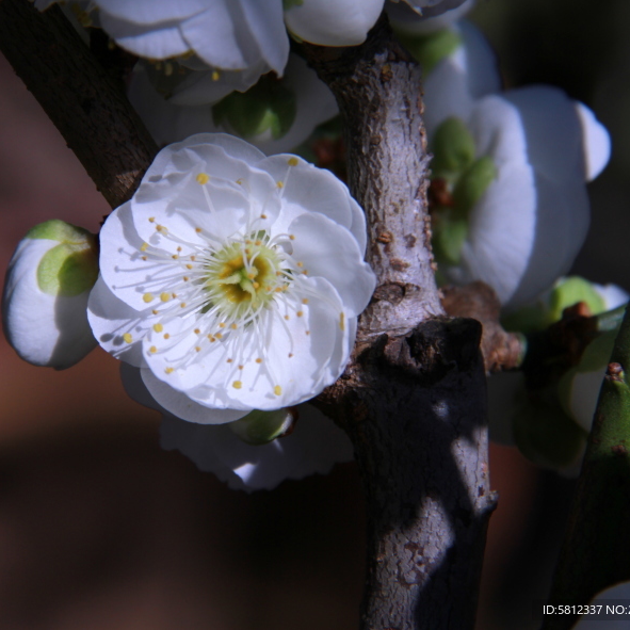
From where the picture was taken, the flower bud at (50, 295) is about 3 in away.
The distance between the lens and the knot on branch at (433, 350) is 3 in.
